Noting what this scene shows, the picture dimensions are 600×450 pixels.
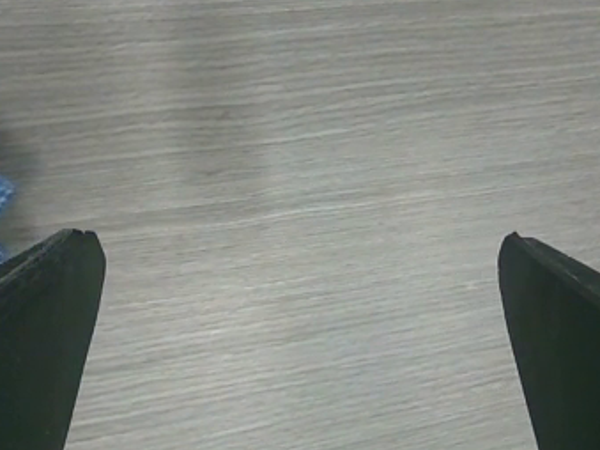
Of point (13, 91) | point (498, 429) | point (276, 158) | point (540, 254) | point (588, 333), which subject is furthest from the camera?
point (498, 429)

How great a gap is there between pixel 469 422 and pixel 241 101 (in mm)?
208

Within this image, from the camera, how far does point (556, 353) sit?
0.117 meters

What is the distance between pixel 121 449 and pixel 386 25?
0.787 feet

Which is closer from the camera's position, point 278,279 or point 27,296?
point 27,296

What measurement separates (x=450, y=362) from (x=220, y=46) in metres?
0.200

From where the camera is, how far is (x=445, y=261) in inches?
14.27

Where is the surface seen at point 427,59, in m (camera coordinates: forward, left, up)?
(0.346, -0.065, 0.084)

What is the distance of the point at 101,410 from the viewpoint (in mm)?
332

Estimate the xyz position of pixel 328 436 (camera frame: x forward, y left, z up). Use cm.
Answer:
(36.0, -1.4, -10.6)

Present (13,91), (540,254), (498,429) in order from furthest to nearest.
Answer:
(498,429), (13,91), (540,254)

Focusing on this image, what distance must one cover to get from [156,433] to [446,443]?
0.496ft

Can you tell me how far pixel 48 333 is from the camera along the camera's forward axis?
122 mm

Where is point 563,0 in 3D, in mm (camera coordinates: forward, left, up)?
(359, -141, 120)

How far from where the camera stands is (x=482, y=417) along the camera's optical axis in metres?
0.380

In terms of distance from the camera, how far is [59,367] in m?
0.127

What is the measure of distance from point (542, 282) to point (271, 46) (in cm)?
23.3

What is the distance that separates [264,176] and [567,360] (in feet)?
0.770

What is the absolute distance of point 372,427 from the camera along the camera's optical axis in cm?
36.6

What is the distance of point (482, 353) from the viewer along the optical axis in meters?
0.375

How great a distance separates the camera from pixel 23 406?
11.2cm

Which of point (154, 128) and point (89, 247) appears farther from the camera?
point (154, 128)

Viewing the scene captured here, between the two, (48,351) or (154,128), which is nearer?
(48,351)
